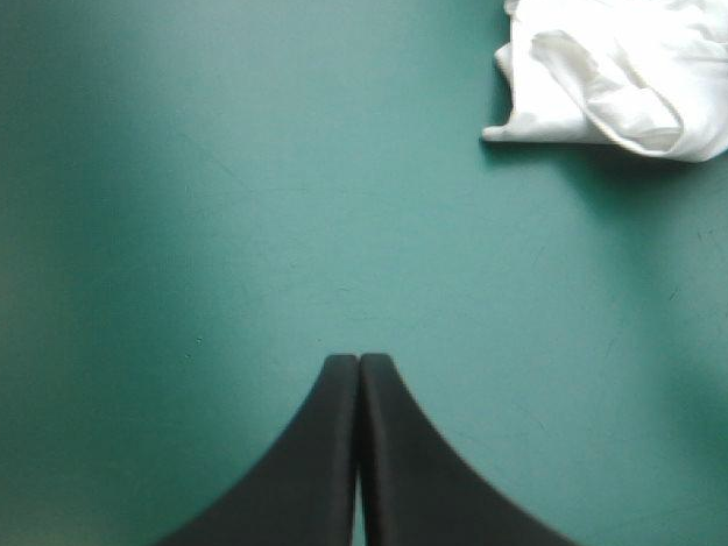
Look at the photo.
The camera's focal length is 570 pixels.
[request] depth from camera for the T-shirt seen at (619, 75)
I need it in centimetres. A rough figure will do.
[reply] About 50 cm.
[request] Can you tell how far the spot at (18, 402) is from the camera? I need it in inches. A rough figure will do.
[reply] About 16 in from the camera.
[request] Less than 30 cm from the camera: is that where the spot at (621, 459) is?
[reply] No.
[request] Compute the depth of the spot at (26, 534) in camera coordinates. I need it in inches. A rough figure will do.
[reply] Maybe 15 in.
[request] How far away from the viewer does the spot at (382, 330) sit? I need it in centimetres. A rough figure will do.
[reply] About 44 cm from the camera.
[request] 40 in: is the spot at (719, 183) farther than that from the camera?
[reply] No.
